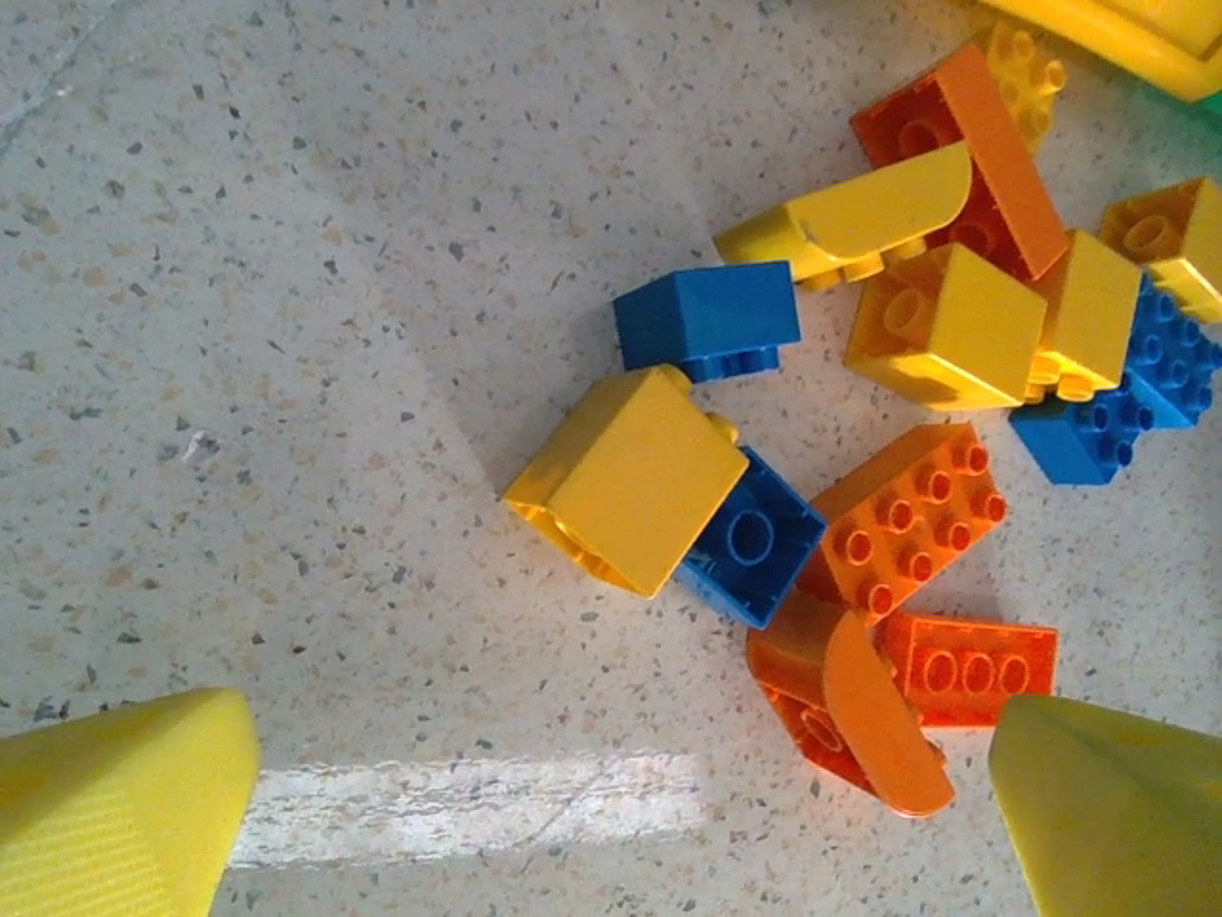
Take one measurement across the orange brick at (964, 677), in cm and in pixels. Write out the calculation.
Real size: about 3.1 cm
Edge pixels: (959, 725), (970, 622)
Size in pixels = sqrt((970 - 959)^2 + (725 - 622)^2) = 104 px
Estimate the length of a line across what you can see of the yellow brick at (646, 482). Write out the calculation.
Real size: about 4.0 cm
Edge pixels: (567, 418), (704, 529)
Size in pixels = sqrt((704 - 567)^2 + (529 - 418)^2) = 176 px
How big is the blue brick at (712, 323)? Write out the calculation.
Real size: about 4.2 cm
Edge pixels: (620, 335), (796, 313)
Size in pixels = sqrt((796 - 620)^2 + (335 - 313)^2) = 177 px
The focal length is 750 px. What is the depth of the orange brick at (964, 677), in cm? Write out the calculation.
Distance from the camera = focal length * real size / size in pixels = 750 * 3.1 / 104 = 22.4 cm
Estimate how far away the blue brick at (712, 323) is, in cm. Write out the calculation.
Distance from the camera = focal length * real size / size in pixels = 750 * 4.2 / 177 = 17.8 cm
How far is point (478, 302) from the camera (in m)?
0.172
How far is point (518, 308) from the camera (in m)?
0.176
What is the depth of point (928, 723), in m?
0.214
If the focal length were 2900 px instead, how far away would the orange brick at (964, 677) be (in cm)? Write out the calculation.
Distance from the camera = focal length * real size / size in pixels = 2900 * 3.1 / 104 = 86.4 cm
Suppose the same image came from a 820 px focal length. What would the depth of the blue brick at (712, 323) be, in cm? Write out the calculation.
Distance from the camera = focal length * real size / size in pixels = 820 * 4.2 / 177 = 19.5 cm
